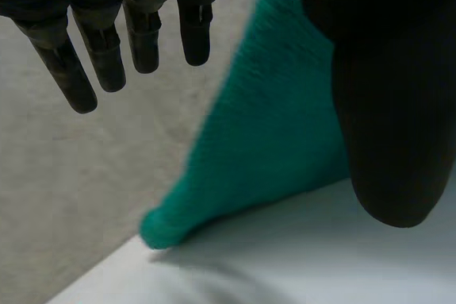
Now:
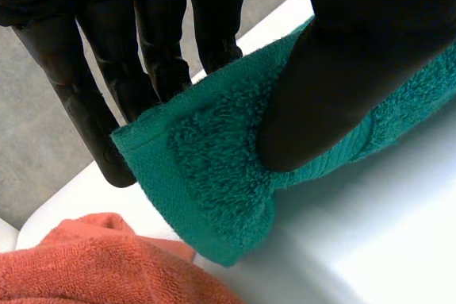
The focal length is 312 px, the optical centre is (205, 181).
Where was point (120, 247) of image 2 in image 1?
out of view
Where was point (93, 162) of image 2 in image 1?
out of view
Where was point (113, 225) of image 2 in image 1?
out of view
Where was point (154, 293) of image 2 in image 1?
out of view
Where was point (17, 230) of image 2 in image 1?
out of view
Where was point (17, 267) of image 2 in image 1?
out of view
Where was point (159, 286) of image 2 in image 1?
out of view
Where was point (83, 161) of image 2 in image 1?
out of view
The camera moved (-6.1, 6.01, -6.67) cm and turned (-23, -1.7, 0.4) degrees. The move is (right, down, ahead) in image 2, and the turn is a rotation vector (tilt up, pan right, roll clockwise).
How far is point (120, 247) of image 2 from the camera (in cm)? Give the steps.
In image 1: out of view, so can't triangulate
Depth ≈ 20.3 cm
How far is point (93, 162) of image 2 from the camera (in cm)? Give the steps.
In image 1: out of view, so can't triangulate
Depth ≈ 59.6 cm
